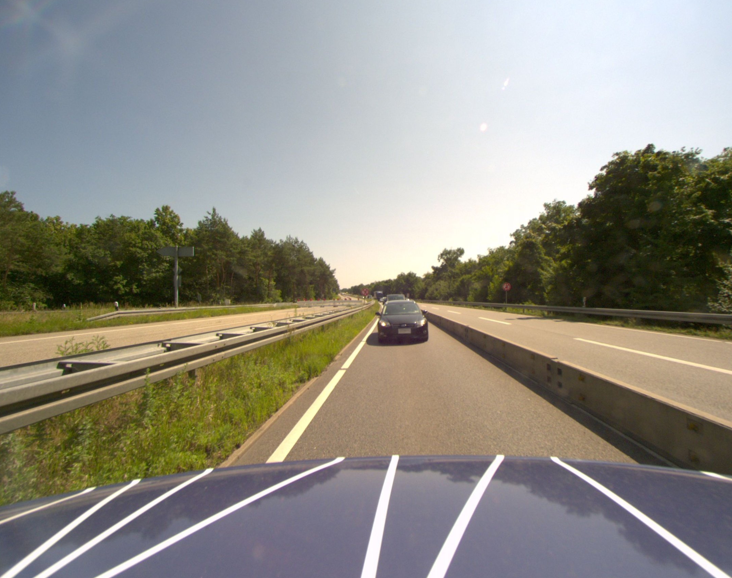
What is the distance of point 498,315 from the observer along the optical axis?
23.6m

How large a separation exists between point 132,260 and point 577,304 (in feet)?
185

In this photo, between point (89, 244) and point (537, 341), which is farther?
point (89, 244)

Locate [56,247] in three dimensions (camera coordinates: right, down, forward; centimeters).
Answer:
(-3282, -434, 3698)

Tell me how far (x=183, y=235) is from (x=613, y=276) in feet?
205

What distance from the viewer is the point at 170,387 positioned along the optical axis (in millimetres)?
3784

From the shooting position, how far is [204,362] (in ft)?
14.4

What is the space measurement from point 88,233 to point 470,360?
54.8 meters

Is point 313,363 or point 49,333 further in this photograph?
point 49,333

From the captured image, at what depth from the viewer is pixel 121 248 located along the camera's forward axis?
47.8 metres

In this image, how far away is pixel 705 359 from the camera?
6661mm

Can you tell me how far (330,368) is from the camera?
7597 millimetres

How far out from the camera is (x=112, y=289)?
1784 inches

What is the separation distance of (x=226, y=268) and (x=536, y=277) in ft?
164

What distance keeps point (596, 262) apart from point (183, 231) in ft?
191

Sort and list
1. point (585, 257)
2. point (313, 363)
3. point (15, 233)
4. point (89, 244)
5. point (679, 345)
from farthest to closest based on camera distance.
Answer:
point (89, 244)
point (15, 233)
point (585, 257)
point (679, 345)
point (313, 363)

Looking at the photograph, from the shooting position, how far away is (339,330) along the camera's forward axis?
1384 centimetres

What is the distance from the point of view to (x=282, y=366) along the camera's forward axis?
630cm

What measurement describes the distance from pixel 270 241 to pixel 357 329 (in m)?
53.4

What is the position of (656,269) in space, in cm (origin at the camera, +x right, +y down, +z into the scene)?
(1691, -114, 1642)

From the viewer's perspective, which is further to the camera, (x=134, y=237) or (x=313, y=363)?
(x=134, y=237)

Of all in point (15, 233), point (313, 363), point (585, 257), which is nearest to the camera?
point (313, 363)

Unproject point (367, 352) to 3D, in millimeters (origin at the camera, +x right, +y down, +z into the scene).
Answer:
(104, 2015, 9689)
